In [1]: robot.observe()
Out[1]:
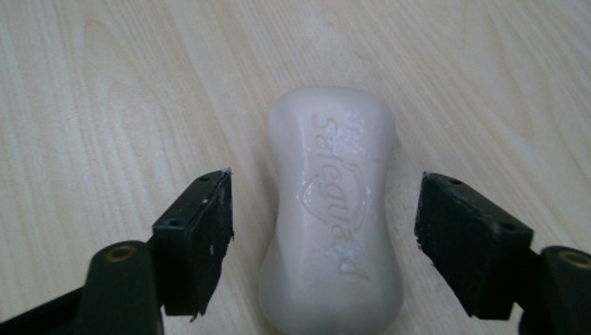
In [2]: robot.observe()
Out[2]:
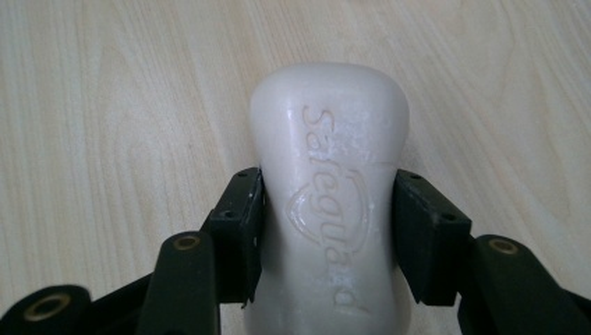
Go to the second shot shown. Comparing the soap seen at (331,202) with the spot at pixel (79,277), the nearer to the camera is the soap seen at (331,202).
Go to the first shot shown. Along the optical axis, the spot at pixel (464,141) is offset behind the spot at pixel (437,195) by 5.7 cm.
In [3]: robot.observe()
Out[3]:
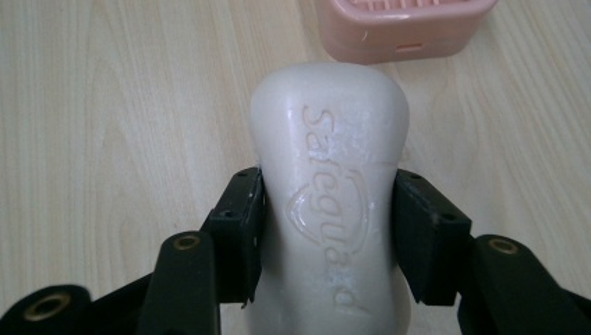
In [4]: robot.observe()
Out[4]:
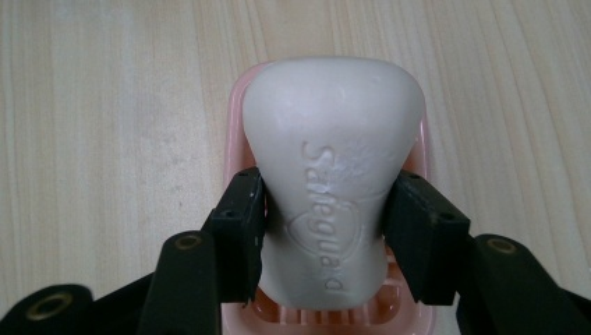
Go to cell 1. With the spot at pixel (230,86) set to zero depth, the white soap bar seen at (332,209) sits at -4.0 cm.
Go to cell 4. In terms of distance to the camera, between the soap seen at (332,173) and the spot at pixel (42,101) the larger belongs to the spot at pixel (42,101).
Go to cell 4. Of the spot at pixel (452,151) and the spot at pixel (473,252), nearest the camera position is the spot at pixel (473,252).
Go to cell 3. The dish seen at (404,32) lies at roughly 14.4 cm from the camera.
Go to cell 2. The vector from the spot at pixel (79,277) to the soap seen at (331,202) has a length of 12.1 cm.
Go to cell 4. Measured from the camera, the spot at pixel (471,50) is 16.8 cm away.
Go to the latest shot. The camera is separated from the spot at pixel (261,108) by 8.3 cm.
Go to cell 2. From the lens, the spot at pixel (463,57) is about 14.5 cm away.
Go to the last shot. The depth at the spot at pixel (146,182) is 16.0 cm.
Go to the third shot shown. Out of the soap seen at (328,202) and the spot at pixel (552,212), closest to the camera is the soap seen at (328,202).
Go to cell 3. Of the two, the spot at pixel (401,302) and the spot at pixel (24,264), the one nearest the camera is the spot at pixel (401,302).
